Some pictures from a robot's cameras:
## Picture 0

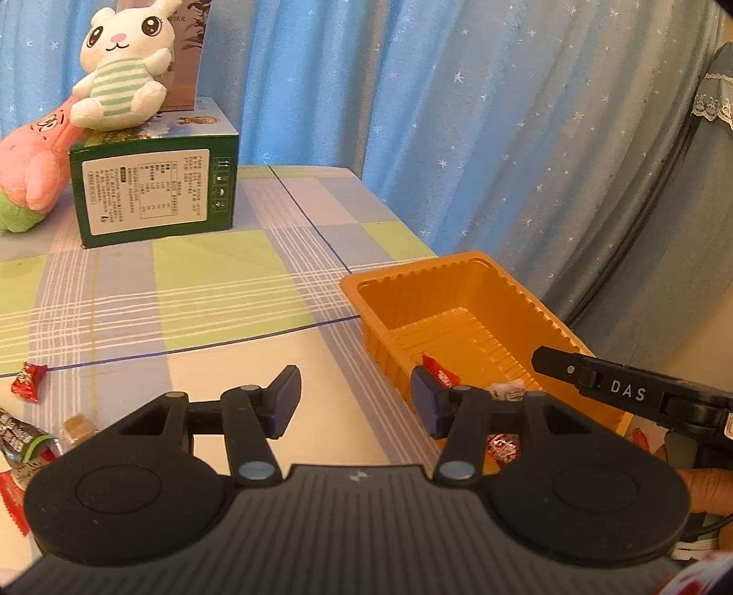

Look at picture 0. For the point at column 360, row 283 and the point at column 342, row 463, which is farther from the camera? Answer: point at column 360, row 283
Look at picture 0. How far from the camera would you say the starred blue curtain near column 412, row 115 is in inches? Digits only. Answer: 28.2
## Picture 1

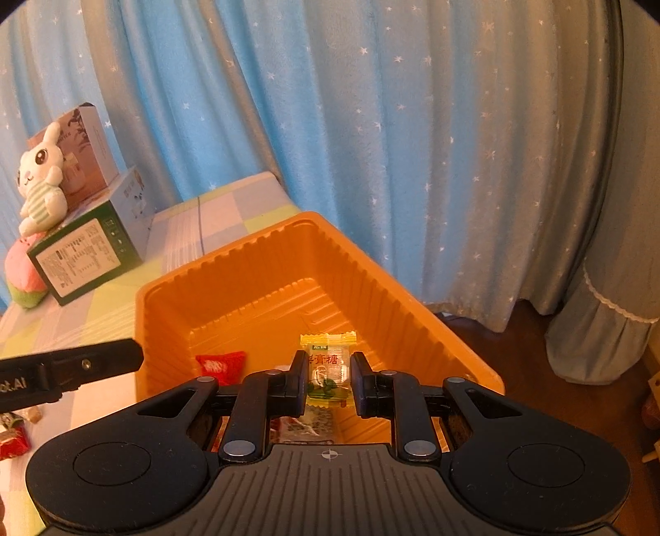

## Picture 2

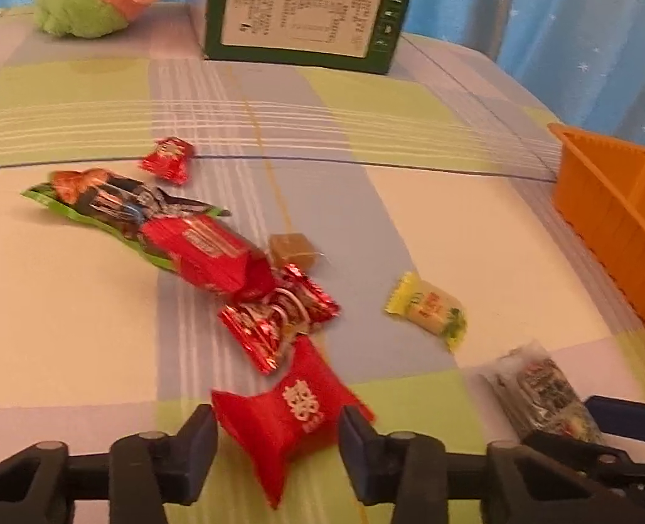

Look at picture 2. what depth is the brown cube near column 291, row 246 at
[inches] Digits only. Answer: 9.7
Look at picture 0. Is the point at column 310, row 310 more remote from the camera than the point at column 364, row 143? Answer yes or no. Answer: No.
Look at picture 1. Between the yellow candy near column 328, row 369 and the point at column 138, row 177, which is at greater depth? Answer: point at column 138, row 177
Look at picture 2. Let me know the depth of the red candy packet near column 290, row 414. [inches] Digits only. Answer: 6.6
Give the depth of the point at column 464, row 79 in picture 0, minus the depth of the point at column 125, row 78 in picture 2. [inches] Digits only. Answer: 10.5
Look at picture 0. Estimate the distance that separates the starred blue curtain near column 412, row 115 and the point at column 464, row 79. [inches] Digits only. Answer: 5.9
